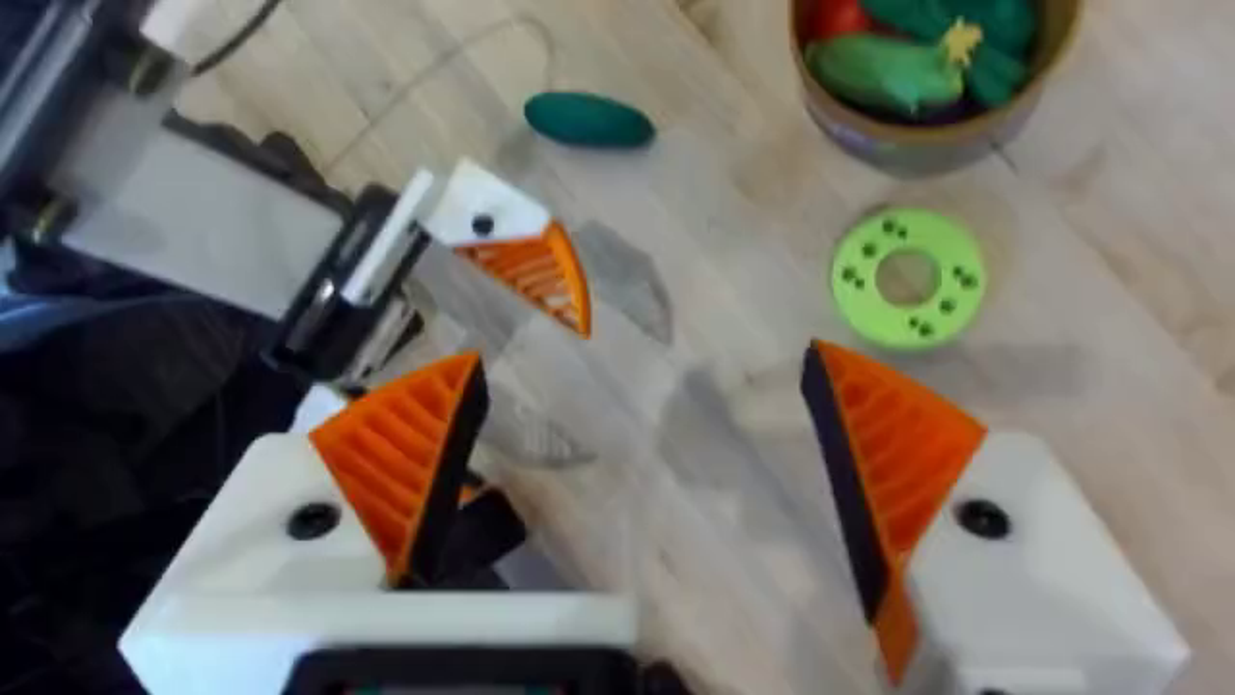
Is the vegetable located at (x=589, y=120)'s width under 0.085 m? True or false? True.
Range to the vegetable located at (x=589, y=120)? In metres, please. The camera is 0.472 m from the vegetable located at (x=589, y=120).
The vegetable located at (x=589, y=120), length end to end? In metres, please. Around 0.092 m, longest side.
